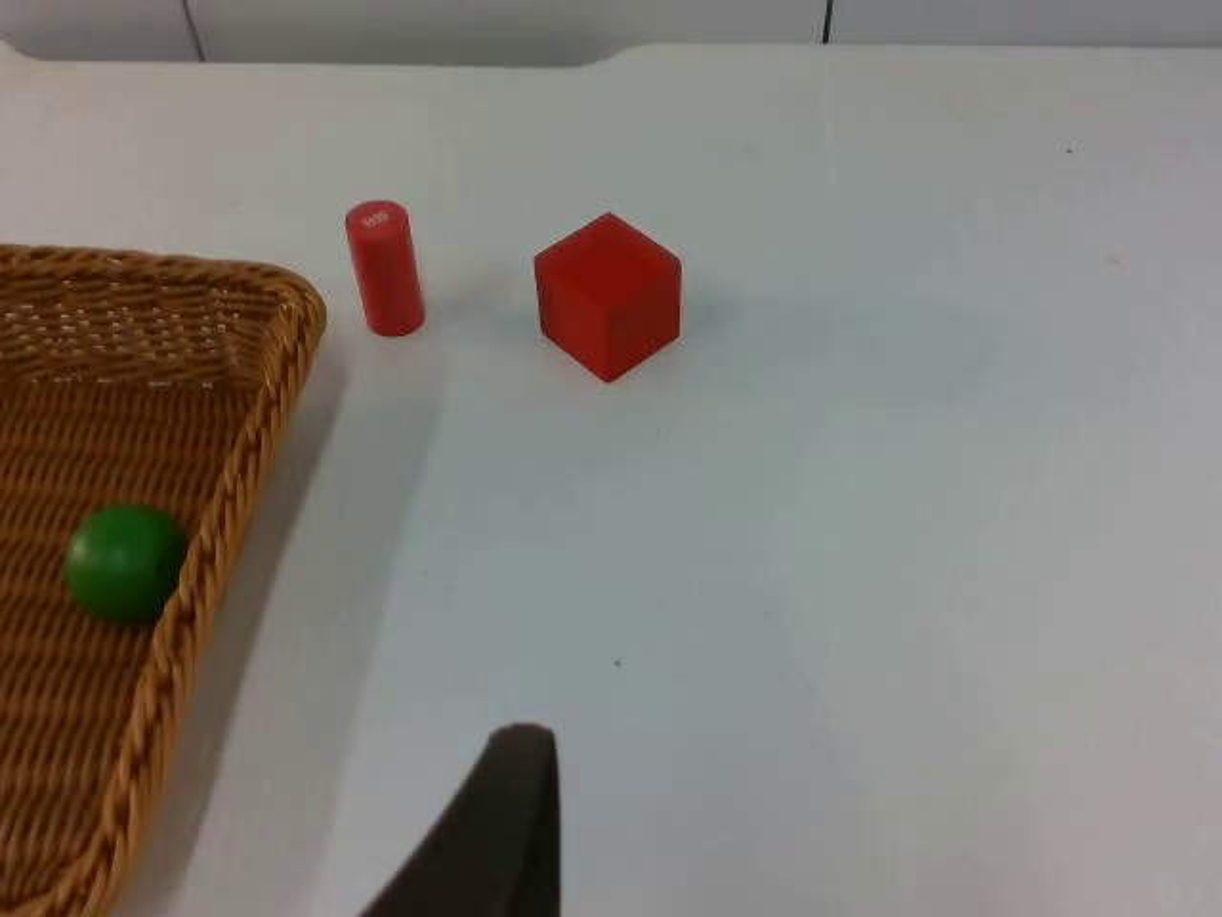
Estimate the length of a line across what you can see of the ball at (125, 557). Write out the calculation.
True span ≈ 4.5 cm
Edge pixels: (104, 620), (143, 504)
Span in pixels = √((143 − 104)² + (620 − 504)²) = 122 px
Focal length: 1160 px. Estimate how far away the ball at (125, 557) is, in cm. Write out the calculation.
Distance = focal length × true span / span in pixels = 1160 × 4.5 / 122 = 42.8 cm
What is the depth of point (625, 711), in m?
0.433
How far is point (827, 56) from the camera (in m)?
0.733
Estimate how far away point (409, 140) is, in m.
0.682
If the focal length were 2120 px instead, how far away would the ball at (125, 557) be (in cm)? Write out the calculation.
Distance = focal length × true span / span in pixels = 2120 × 4.5 / 122 = 78.2 cm
